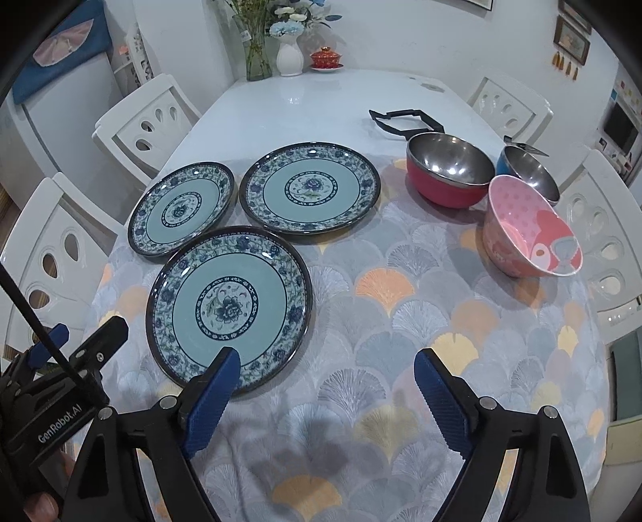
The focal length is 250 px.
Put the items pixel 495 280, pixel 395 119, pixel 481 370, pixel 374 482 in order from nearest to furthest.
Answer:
pixel 374 482, pixel 481 370, pixel 495 280, pixel 395 119

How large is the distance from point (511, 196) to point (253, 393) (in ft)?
1.211

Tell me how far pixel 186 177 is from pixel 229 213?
5.16 inches

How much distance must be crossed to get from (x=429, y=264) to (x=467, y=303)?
59mm

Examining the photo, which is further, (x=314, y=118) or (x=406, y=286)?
(x=314, y=118)

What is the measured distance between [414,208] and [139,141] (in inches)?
24.49

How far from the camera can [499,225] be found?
0.192 metres

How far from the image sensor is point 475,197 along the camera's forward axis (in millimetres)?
237

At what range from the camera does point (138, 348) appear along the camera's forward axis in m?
0.211

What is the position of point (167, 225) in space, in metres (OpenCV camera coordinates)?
(-0.213, -0.082, 0.285)

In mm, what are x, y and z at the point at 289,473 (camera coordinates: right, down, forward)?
(-28, 157, 163)

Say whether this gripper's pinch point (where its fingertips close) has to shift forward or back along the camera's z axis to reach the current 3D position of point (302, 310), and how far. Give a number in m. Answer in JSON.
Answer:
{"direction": "forward", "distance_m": 0.086}

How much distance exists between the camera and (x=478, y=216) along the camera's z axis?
0.278 metres

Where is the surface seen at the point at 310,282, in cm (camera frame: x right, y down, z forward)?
(-1.1, -0.3, 22.2)

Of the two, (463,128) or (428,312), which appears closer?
(428,312)

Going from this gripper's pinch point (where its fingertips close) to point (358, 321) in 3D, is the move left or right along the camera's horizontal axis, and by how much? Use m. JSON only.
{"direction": "right", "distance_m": 0.031}

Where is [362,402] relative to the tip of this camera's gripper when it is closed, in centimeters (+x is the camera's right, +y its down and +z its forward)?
(3.1, 6.1, 6.1)

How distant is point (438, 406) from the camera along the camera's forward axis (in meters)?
0.085

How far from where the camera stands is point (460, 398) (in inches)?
2.84

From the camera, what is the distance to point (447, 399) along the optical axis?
0.077m

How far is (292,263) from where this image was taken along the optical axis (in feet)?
0.781

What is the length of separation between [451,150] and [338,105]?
0.324 m

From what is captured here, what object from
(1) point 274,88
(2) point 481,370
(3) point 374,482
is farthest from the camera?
(1) point 274,88

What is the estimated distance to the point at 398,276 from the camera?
0.794 ft

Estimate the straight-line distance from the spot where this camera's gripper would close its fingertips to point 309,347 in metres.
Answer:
0.087

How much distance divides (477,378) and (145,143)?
2.500ft

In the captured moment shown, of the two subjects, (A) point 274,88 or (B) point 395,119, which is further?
(A) point 274,88
